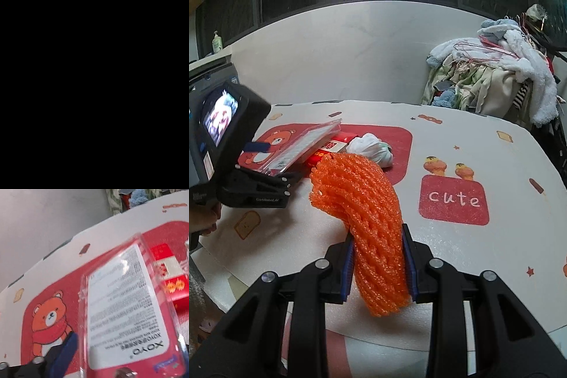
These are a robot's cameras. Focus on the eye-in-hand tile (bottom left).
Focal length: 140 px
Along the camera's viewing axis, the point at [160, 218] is 25 cm out.
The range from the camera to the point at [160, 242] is 20 cm.
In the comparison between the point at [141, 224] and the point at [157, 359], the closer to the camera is the point at [157, 359].
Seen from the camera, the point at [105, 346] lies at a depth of 12 cm.
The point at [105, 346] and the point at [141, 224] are 25 cm apart.
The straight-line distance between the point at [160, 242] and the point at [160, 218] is 9 cm.
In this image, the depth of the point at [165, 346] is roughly 8 cm.
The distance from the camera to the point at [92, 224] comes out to 103 cm.
